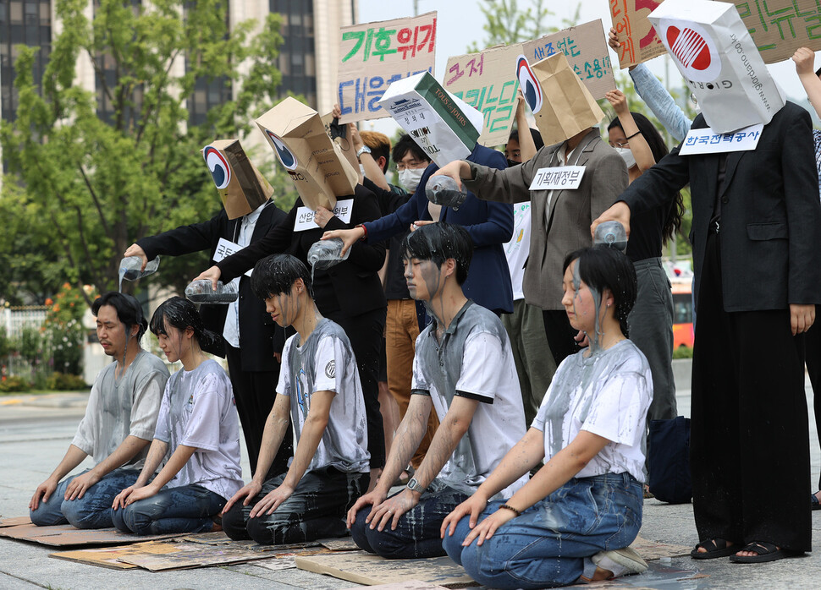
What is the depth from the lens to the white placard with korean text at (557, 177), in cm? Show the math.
Edges: (533, 178), (582, 177)
Physical span across the view ≈ 23.0 cm
Span in pixels = √((582 − 533)² + (178 − 177)²) = 49 px
Focal length ≈ 1050 px
Distance from the camera = focal length × physical span ÷ span in pixels = 1050 × 23.0 ÷ 49 = 492.9 cm
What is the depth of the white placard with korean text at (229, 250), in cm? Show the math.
Edges: (214, 252), (252, 269)
Physical span across the view ≈ 24.6 cm
Span in pixels = √((252 − 214)² + (269 − 252)²) = 42 px
Distance from the camera = focal length × physical span ÷ span in pixels = 1050 × 24.6 ÷ 42 = 615.0 cm
